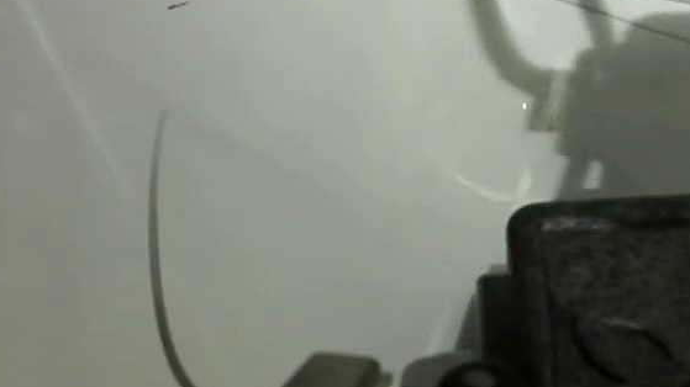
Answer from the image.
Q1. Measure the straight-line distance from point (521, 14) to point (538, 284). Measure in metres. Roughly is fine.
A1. ~0.17 m

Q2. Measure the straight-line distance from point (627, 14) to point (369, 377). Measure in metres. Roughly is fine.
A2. ~0.21 m

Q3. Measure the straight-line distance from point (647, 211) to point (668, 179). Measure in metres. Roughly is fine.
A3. ~0.10 m

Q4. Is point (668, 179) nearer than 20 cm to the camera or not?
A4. no

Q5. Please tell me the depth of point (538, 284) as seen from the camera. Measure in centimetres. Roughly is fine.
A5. ~15 cm

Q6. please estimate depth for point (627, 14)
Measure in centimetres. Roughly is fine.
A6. ~29 cm

